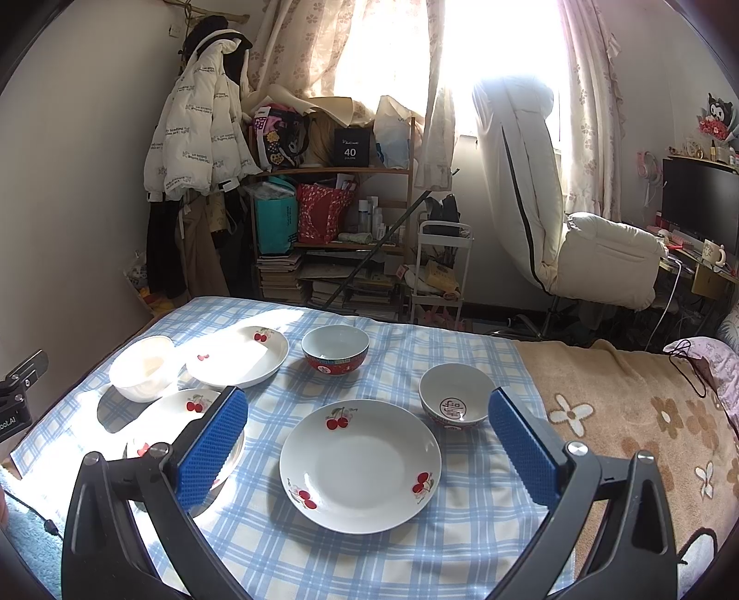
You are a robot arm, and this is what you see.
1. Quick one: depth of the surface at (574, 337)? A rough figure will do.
48 inches
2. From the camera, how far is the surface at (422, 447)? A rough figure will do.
13 inches
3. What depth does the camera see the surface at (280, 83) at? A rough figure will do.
43 inches
